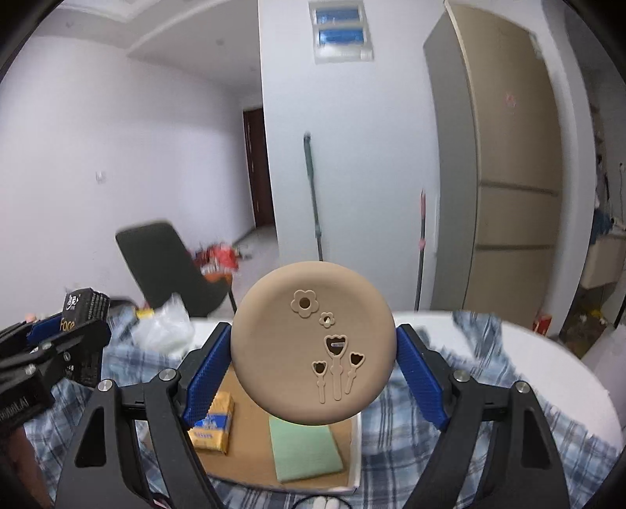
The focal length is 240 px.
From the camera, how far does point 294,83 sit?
1075mm

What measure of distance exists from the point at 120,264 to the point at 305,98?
1.77 metres

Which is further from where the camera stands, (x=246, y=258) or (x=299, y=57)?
(x=246, y=258)

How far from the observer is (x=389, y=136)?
1116 millimetres

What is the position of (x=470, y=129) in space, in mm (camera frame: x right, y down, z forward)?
(613, -511, 672)

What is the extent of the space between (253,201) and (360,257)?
10.500 ft

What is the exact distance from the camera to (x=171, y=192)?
208.1 cm

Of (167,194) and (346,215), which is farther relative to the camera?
(167,194)

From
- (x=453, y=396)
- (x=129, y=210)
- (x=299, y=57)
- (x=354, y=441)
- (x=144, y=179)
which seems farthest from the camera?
(x=144, y=179)

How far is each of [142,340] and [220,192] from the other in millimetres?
3102

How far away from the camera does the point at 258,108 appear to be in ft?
11.37

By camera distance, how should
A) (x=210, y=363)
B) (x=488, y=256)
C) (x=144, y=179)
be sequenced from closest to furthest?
(x=210, y=363) → (x=488, y=256) → (x=144, y=179)

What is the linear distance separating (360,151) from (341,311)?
1258mm

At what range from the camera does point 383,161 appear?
117.6 cm

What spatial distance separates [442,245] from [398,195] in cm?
37.4

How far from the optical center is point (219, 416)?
0.777 ft

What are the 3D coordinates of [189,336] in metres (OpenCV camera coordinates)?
(-0.242, 0.149, 0.417)

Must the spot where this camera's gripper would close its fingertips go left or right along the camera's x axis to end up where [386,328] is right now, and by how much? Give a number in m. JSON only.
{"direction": "right", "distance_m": 0.034}

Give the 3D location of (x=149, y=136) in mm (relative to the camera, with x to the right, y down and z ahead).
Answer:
(-1513, -1172, 1641)

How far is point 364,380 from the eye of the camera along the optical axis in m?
0.10

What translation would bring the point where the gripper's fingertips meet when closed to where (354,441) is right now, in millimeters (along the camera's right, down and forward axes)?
(44, 151, 67)

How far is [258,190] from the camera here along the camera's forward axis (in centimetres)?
402.7

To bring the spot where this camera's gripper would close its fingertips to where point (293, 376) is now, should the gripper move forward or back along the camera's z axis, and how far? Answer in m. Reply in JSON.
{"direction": "back", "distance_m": 0.030}

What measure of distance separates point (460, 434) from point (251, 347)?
90 millimetres

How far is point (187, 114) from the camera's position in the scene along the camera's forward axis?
84.39 inches

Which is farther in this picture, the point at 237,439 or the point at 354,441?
the point at 237,439

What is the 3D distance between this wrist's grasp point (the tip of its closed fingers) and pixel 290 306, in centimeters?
2.8
